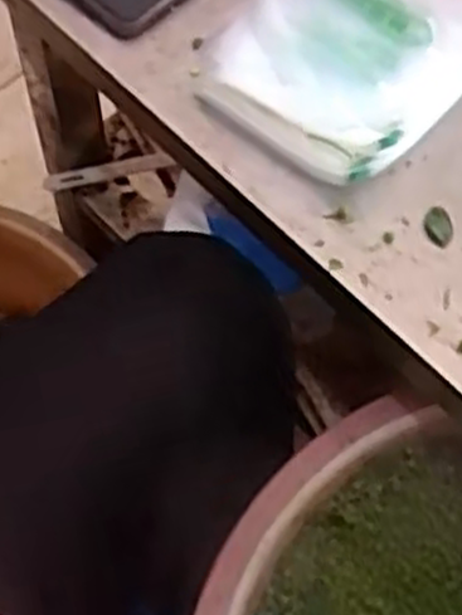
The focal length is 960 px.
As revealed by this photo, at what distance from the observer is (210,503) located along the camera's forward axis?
54.0 centimetres

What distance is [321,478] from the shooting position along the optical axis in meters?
0.504

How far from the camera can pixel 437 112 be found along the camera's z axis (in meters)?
0.505

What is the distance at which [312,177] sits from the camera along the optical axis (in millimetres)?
480

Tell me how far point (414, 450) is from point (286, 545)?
91 millimetres

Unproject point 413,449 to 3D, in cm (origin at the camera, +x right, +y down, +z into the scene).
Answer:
(10.1, 7.9, 53.8)

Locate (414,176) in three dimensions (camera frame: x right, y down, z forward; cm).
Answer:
(9.2, -6.5, 49.2)

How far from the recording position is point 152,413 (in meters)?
0.536

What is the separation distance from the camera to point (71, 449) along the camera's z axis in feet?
1.734

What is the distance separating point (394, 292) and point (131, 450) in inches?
6.93

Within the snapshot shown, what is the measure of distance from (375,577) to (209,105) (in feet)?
0.858

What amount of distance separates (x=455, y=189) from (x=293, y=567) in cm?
21.3

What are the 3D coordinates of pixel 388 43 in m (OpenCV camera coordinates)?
(0.080, -0.135, 0.503)

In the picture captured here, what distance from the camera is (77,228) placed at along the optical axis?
0.801 meters

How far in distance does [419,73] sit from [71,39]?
0.191m

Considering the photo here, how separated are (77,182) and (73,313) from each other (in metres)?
0.256

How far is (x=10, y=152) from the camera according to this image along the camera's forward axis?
1059 millimetres

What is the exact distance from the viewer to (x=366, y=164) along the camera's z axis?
470 millimetres
